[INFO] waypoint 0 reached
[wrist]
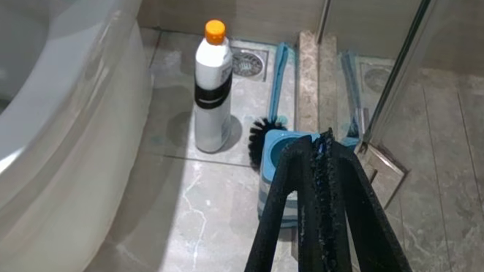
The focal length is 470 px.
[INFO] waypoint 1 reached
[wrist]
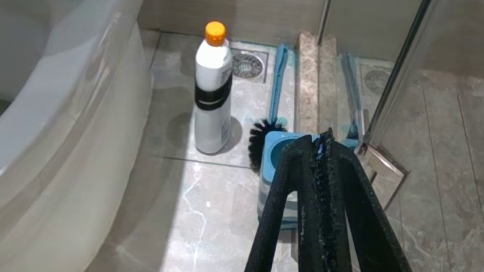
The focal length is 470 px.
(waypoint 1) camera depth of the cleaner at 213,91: 795 mm.
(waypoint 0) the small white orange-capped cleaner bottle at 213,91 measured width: 64 mm.
